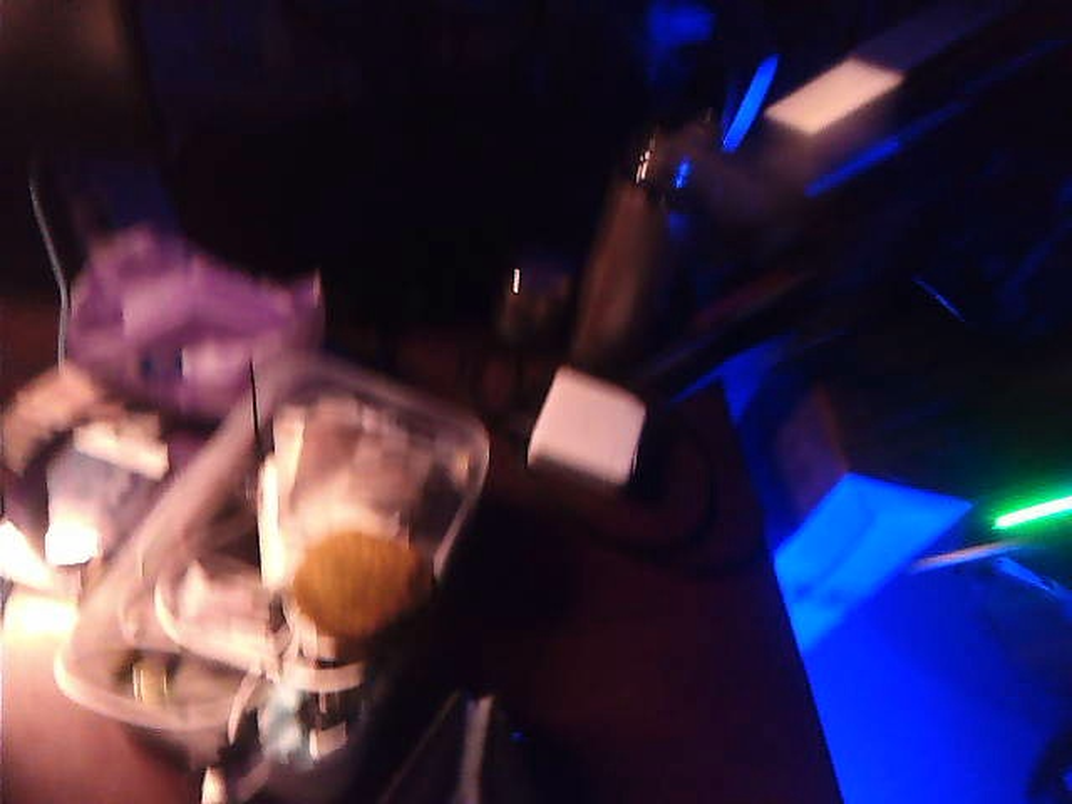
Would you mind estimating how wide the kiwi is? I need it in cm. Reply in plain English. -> My estimate is 5.9 centimetres.
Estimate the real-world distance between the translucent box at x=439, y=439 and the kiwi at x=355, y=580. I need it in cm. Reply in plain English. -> About 11.1 centimetres, straight-line.
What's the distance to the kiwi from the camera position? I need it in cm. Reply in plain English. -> 36.6 centimetres.
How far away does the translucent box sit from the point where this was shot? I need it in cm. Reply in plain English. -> Looks like 45.3 centimetres.
